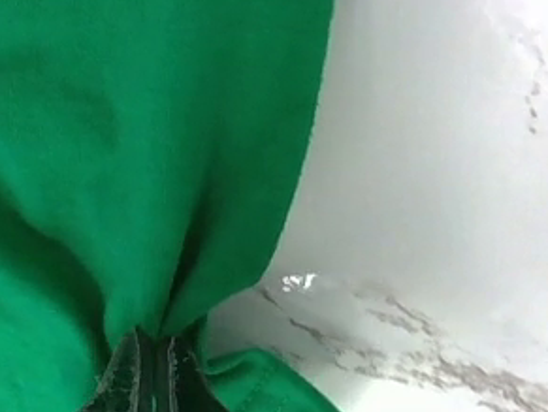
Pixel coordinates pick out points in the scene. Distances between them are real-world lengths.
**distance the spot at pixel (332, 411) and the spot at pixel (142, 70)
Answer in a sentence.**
I get 8.4 centimetres.

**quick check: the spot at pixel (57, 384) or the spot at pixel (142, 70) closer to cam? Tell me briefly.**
The spot at pixel (142, 70), by the look of it.

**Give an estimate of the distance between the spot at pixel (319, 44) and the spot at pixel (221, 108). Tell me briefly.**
Around 2.0 centimetres, point to point.

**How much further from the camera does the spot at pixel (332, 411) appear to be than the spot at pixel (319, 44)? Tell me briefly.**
Estimated 3.4 centimetres.

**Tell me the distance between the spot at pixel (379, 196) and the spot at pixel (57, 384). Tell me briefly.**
8.9 centimetres

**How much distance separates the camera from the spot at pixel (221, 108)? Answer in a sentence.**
It's roughly 13.4 centimetres from the lens.

